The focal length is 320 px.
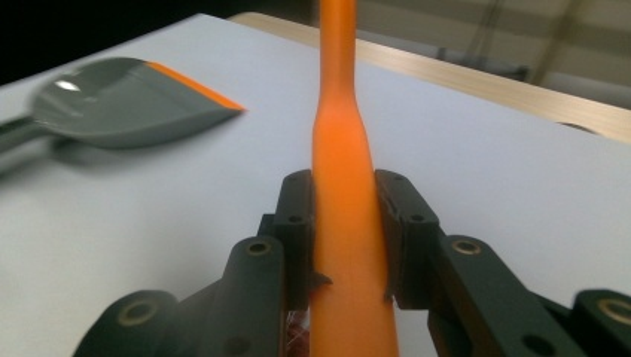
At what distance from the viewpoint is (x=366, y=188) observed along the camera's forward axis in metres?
0.09

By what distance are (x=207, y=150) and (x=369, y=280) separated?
235mm

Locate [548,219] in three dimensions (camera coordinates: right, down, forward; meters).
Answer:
(0.159, 0.028, 0.218)

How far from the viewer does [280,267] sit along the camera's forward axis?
6.5cm

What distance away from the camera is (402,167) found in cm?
26.0

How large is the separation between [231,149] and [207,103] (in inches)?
3.01

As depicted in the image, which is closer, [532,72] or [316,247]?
[316,247]

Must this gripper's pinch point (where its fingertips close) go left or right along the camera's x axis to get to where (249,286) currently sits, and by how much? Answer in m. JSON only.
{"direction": "left", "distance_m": 0.021}

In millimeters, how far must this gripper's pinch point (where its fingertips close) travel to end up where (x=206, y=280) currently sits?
125

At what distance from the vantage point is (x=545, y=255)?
7.83 inches

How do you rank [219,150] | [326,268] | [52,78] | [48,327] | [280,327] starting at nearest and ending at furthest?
1. [280,327]
2. [326,268]
3. [48,327]
4. [219,150]
5. [52,78]

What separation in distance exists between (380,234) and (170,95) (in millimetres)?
327

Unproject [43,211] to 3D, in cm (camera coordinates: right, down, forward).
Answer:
(-20.3, 2.6, 24.1)

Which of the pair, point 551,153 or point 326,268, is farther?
point 551,153

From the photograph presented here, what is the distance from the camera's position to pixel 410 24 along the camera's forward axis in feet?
4.55

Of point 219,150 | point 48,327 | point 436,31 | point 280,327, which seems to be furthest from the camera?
point 436,31

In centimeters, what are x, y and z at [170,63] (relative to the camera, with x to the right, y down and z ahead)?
(-18.5, -14.7, 41.2)

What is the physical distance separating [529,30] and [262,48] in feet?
3.78

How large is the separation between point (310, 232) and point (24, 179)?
0.30 meters

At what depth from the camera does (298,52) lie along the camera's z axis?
0.42 metres

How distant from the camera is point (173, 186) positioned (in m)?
0.26

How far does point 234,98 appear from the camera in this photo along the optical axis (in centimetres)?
34.4

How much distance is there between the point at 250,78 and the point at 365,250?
0.33 m

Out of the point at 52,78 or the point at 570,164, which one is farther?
the point at 52,78

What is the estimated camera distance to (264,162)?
270 millimetres

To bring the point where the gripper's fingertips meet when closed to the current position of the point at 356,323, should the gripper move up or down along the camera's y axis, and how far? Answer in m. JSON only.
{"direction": "down", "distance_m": 0.027}

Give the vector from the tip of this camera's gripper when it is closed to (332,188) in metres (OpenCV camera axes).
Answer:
(-0.004, -0.004, -0.020)
